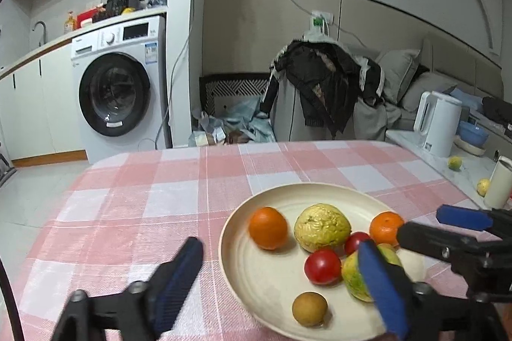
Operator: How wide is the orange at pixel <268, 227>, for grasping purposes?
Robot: 3.6 cm
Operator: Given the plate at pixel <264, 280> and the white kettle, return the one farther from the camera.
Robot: the white kettle
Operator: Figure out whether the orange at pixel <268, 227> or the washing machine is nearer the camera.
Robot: the orange
